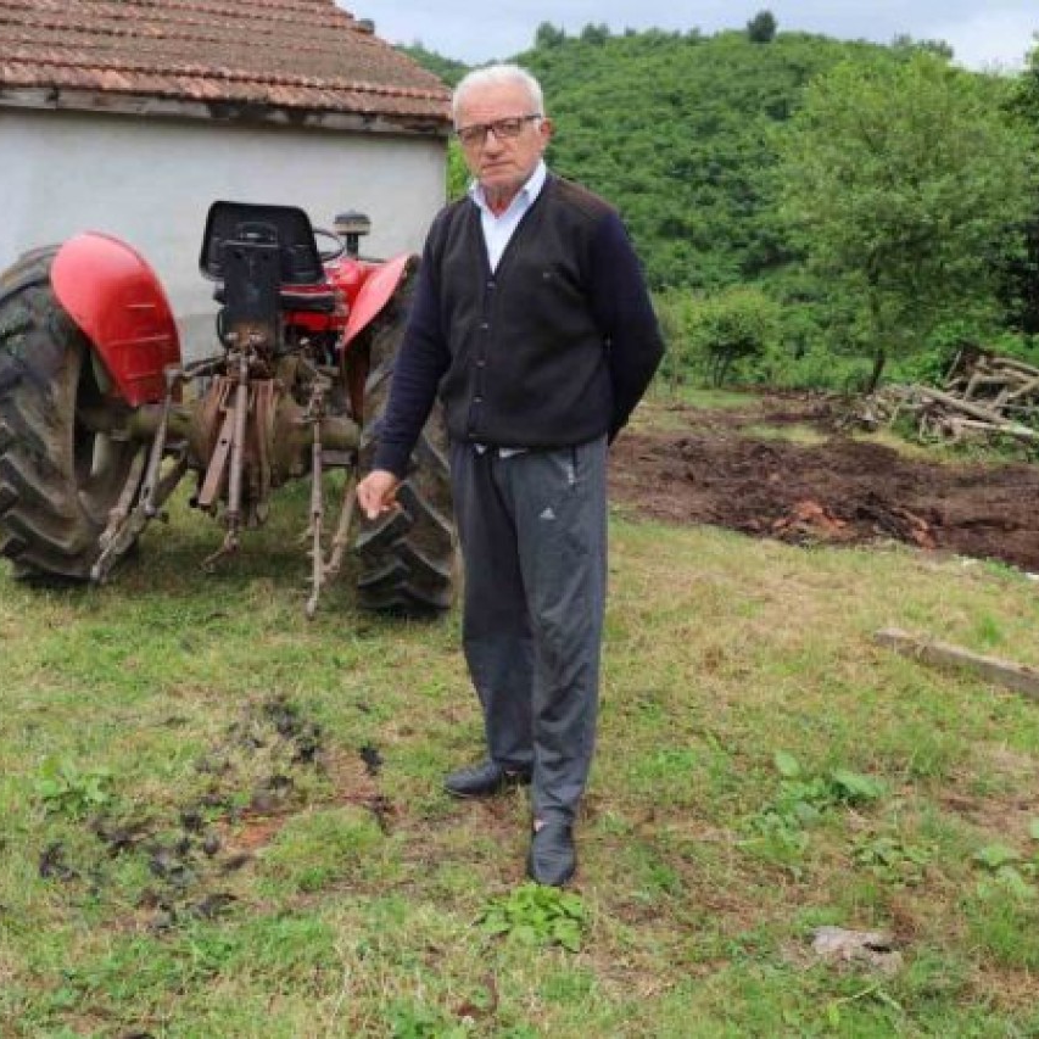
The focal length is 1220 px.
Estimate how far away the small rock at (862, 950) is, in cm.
274.2
